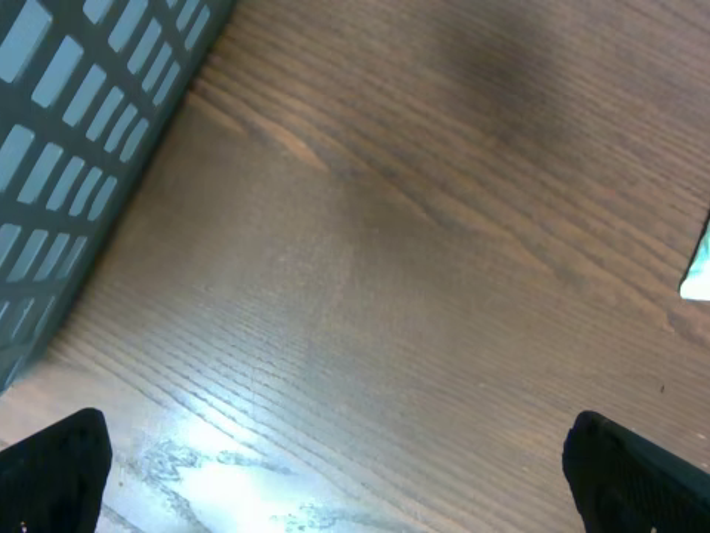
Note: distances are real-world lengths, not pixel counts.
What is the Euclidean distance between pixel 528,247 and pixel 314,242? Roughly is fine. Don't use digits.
one hundred forty-one millimetres

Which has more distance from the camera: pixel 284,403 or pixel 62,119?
pixel 284,403

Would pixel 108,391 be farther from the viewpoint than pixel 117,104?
yes

